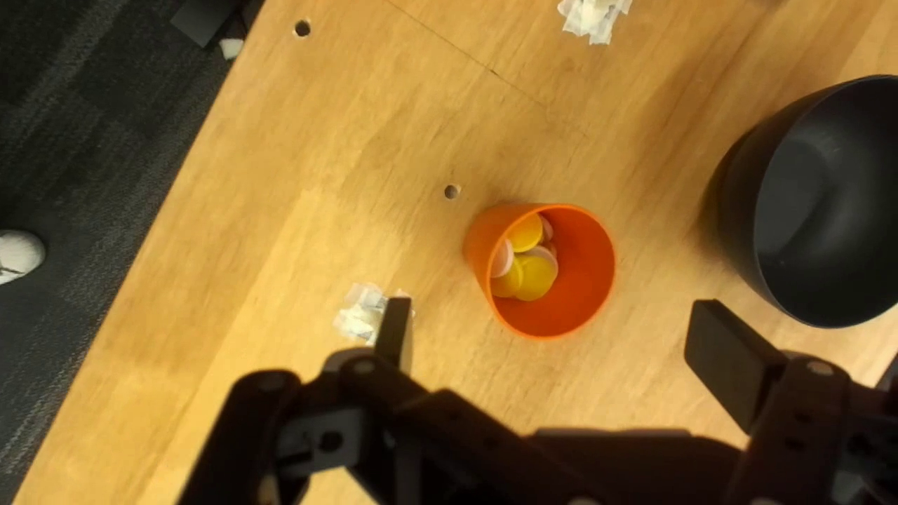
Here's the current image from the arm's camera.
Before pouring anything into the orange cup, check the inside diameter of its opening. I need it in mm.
72

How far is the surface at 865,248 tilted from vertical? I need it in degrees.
28

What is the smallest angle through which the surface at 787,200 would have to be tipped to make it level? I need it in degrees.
4

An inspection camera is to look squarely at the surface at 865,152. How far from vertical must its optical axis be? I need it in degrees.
50

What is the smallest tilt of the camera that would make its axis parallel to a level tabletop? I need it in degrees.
71

